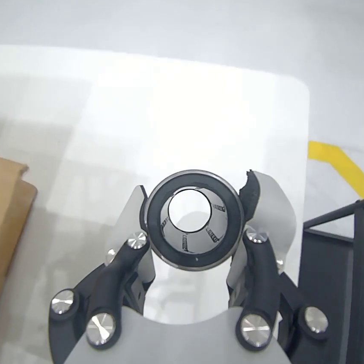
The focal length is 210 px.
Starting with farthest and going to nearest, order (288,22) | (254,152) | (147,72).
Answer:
1. (288,22)
2. (147,72)
3. (254,152)

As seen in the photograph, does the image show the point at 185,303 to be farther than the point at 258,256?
Yes

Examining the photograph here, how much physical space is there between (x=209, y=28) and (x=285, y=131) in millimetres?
1328

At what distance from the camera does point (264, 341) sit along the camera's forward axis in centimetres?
5.1

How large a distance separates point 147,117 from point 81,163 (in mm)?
109

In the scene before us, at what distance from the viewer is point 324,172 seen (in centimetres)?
91.8

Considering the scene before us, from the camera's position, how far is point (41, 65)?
1.110 feet

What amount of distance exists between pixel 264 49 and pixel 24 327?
4.912 ft

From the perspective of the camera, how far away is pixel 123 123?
293 mm

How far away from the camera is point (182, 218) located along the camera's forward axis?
0.803ft

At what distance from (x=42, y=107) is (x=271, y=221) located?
361 mm

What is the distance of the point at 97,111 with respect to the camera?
0.995 feet

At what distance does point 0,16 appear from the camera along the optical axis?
1.432 meters

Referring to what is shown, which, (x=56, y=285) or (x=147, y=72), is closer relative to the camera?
(x=56, y=285)

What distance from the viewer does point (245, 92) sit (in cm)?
29.5

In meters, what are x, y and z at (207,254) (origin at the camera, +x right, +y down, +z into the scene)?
(0.012, 0.036, 0.100)

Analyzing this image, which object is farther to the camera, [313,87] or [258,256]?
[313,87]

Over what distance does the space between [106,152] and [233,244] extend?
0.236 metres

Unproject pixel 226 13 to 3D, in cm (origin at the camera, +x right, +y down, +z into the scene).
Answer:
(28.4, -110.0, 130.3)

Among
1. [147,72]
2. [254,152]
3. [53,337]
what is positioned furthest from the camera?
[147,72]

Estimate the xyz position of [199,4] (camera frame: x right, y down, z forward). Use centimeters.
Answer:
(11.2, -120.1, 135.1)

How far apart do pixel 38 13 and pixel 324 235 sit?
7.282ft

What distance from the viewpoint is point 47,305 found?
0.734ft
